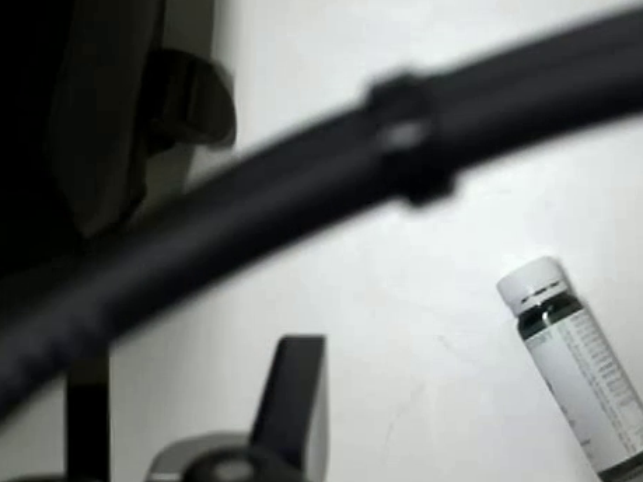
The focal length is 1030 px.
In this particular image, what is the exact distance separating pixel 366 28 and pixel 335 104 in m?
0.03

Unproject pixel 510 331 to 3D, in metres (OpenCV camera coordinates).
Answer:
(0.068, 0.033, 0.364)

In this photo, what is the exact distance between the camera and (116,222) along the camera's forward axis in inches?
15.36

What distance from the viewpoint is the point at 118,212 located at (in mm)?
384

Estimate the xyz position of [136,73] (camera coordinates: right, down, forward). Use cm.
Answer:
(-6.5, -5.9, 37.3)

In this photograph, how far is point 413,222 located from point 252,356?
0.263 ft

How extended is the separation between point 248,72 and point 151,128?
44 mm

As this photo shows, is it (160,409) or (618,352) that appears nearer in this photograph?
(618,352)

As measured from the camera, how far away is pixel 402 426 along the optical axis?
1.224ft

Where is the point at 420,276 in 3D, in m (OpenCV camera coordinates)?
(0.037, 0.013, 0.376)

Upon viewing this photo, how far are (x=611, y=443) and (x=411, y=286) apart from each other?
0.300 feet

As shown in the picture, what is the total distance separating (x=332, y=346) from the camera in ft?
1.26

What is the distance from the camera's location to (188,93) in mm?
389

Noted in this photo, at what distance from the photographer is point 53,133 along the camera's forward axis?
347mm

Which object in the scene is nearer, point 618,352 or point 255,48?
point 618,352

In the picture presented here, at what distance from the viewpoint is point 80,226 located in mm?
366

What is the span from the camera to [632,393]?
34.0cm

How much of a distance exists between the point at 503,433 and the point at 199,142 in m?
0.16

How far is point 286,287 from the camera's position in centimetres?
39.1

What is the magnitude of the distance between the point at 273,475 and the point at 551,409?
0.854ft

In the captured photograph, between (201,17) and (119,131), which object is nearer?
(119,131)
